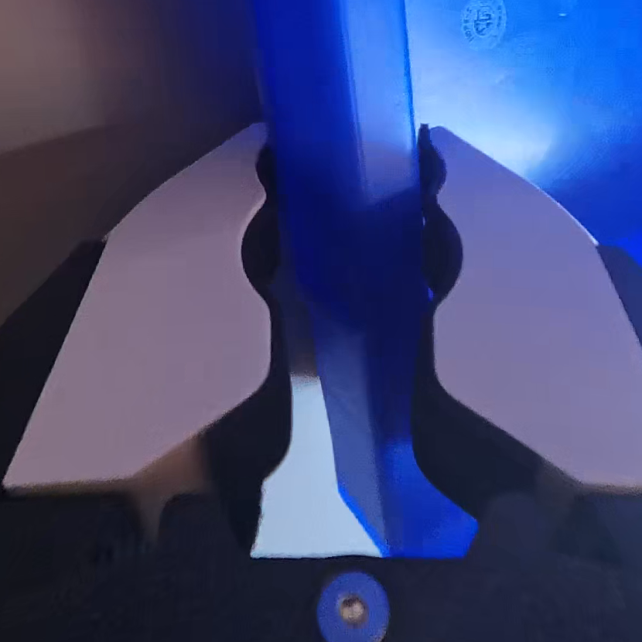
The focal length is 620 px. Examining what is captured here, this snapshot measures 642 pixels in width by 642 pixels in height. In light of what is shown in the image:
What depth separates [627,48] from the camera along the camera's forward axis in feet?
0.602

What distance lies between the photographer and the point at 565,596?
5.6 centimetres

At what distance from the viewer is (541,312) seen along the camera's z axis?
0.083 metres

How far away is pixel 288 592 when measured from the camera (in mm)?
58

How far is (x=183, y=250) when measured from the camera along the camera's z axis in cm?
9.4

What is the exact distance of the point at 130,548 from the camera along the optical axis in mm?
72
